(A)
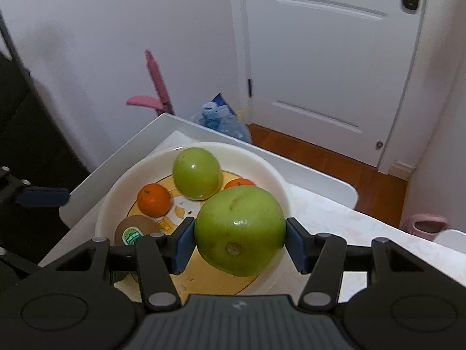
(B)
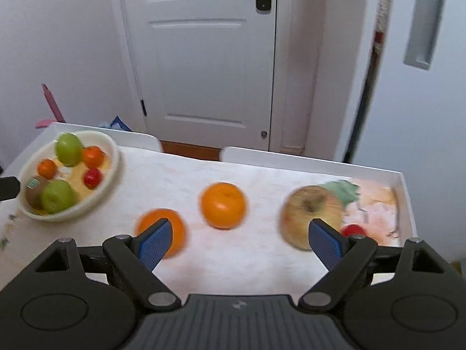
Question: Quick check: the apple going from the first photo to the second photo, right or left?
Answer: left

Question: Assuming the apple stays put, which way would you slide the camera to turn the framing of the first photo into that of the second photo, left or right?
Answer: right

